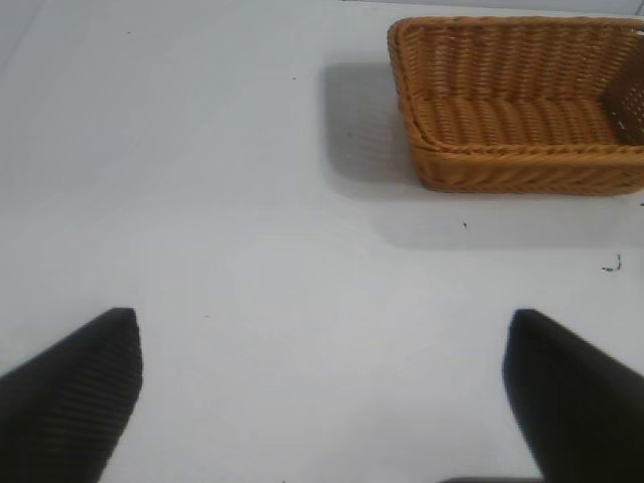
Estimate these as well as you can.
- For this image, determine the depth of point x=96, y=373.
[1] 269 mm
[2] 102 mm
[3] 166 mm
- 2
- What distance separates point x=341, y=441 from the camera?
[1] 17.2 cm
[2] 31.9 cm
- 2
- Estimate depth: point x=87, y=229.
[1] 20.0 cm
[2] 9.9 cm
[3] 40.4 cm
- 3
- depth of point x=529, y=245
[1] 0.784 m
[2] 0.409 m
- 2
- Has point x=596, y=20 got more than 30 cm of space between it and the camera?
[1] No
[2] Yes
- 2
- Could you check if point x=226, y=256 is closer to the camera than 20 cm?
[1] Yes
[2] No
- 2
